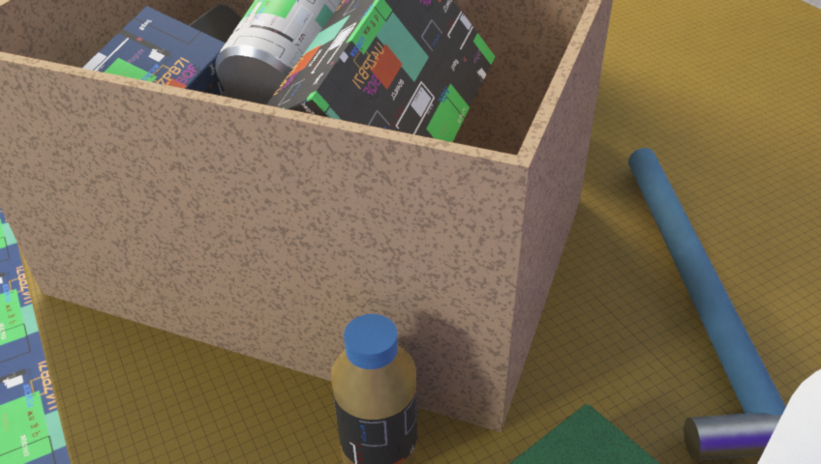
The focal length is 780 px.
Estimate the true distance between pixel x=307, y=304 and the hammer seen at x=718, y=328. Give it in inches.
11.5 in

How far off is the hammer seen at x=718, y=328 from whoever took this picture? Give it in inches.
21.9 in

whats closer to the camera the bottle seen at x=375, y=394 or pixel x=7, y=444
the bottle seen at x=375, y=394

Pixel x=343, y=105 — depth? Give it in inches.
17.2 in

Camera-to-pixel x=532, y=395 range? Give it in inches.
21.3 in

